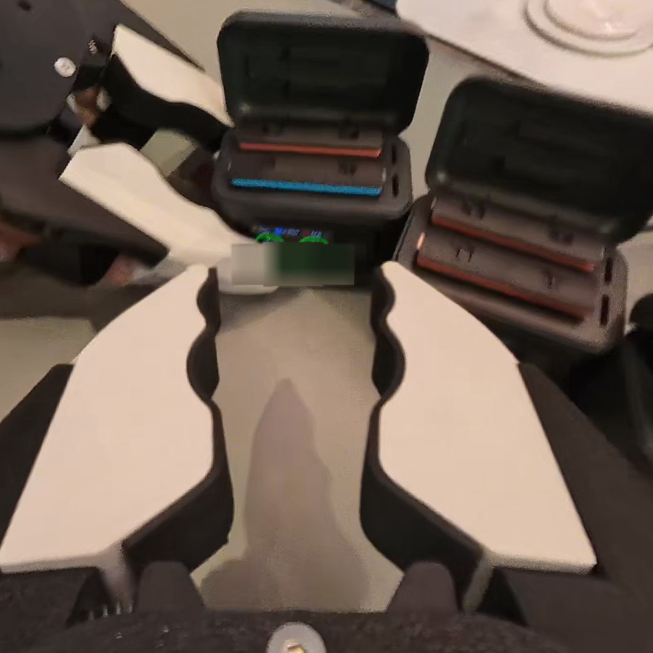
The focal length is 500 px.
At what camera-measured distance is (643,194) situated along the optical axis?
172mm

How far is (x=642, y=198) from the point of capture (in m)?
0.17

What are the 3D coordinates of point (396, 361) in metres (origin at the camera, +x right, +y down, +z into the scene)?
(0.013, 0.006, 0.096)

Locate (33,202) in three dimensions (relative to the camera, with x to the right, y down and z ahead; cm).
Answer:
(-8.6, -3.6, 14.0)

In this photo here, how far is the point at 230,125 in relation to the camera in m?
0.20

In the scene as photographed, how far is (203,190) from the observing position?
23.3 cm

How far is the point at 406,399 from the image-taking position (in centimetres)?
8.6

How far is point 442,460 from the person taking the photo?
0.08m

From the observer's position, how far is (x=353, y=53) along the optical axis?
17.9cm

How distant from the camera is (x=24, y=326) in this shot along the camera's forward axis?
20.3 centimetres

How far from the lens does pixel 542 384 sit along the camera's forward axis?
91 mm

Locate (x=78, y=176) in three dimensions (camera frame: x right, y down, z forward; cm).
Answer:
(-7.9, -4.8, 15.2)

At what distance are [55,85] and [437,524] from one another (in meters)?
0.16
